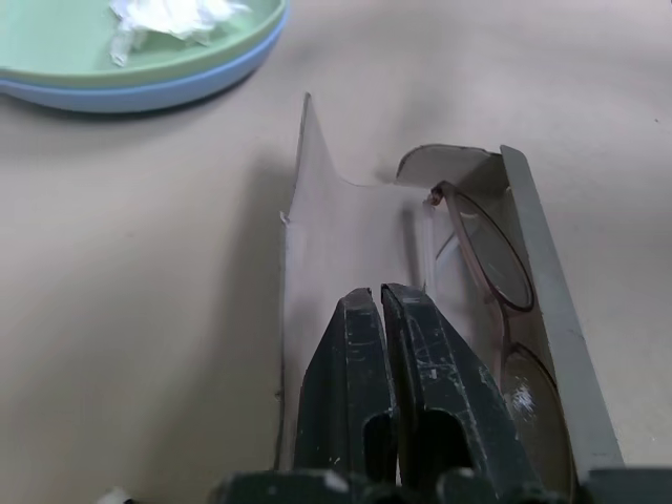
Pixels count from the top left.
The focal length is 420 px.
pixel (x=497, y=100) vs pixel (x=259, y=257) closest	pixel (x=259, y=257)
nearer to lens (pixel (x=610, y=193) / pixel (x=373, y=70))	pixel (x=610, y=193)
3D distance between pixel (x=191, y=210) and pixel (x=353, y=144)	3.4 in
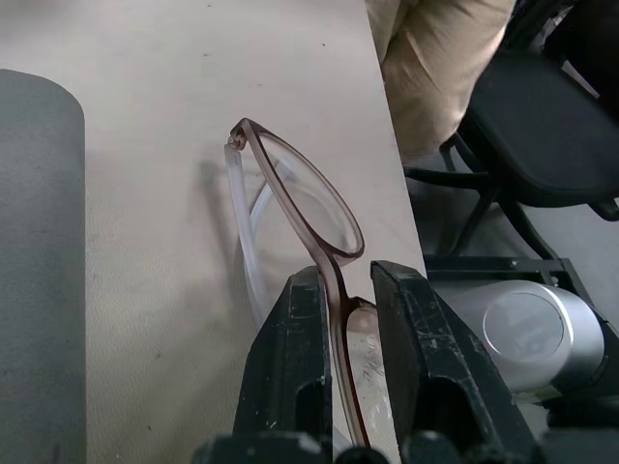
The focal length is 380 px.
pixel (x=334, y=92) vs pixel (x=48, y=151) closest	pixel (x=48, y=151)
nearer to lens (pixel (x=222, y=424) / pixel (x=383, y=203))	pixel (x=222, y=424)
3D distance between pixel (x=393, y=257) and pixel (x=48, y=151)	4.8 in
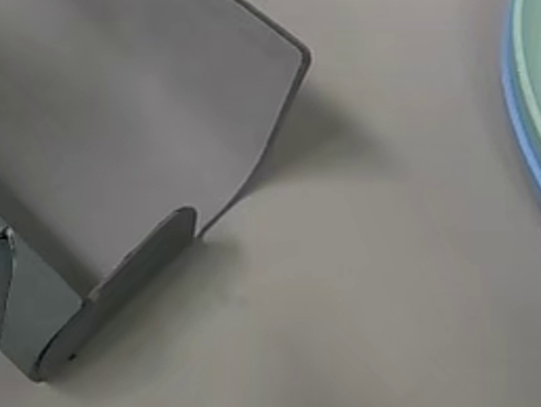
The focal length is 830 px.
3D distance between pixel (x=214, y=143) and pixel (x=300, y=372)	2.8 in
